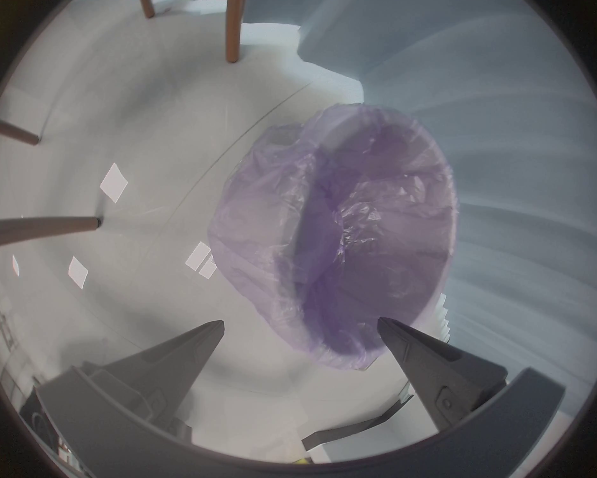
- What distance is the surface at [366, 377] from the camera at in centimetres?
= 61.4
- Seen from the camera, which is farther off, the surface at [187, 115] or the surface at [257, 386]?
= surface at [257, 386]
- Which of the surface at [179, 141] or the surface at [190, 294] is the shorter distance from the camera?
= surface at [179, 141]
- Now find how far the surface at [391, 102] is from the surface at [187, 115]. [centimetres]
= 35.9
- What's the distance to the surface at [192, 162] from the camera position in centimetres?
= 24.6
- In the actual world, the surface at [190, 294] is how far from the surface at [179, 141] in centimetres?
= 29.2
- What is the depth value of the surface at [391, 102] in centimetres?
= 20.8
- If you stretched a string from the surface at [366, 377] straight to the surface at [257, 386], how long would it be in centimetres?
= 55.2
